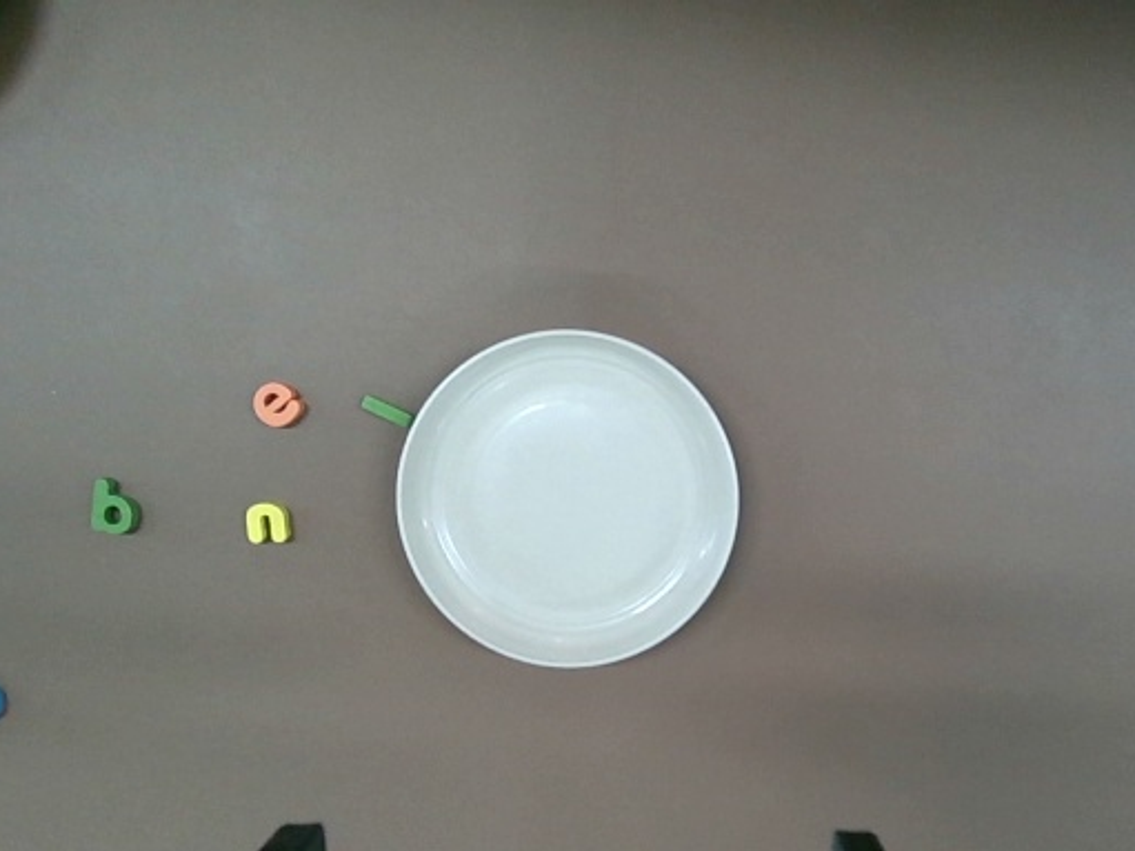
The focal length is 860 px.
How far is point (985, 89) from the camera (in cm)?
49.0
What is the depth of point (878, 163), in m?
0.50
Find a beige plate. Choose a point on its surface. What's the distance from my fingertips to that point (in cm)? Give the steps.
Where the fingertips would meet: at (586, 849), depth: about 16.4 cm
Beige plate: at (565, 498), depth: about 51.9 cm
Forward = object depth - fingertip depth = 51.9 - 16.4 = 35.5 cm
Right of the fingertips: about -3.6 cm
Down from the fingertips: about -8.3 cm
Distance = sqrt(forward^2 + right^2 + down^2) = sqrt(35.5^2 + (-3.6)^2 + (-8.3)^2) = 36.6 cm
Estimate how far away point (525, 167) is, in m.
0.49
